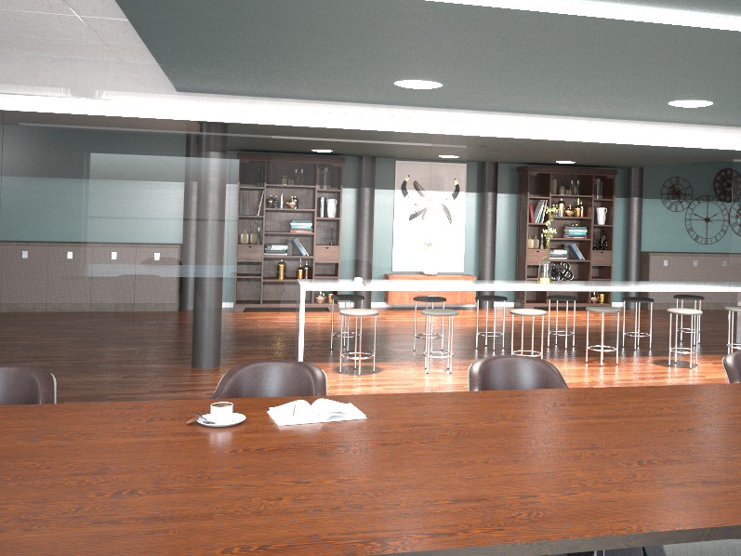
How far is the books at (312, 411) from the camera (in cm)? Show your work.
Opposite edges: (268, 414), (356, 407)
True size ≈ 28.8 cm
Size in the image = sqrt((356 - 268)^2 + (414 - 407)^2) = 88 px
Focal length ≈ 820 px
Depth = focal length * true size / size in the image = 820 * 28.8 / 88 = 268.4 cm
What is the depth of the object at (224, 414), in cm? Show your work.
Opposite edges: (195, 420), (245, 416)
True size ≈ 15.5 cm
Size in the image = sqrt((245 - 195)^2 + (420 - 416)^2) = 50 px
Depth = focal length * true size / size in the image = 820 * 15.5 / 50 = 254.2 cm
